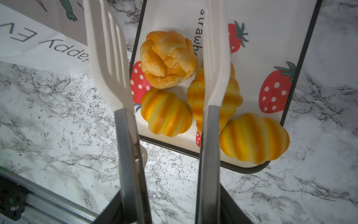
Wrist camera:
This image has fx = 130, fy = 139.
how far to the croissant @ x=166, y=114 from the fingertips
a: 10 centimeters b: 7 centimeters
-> a: 10 centimeters
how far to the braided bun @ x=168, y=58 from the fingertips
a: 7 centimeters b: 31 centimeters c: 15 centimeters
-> c: 15 centimeters
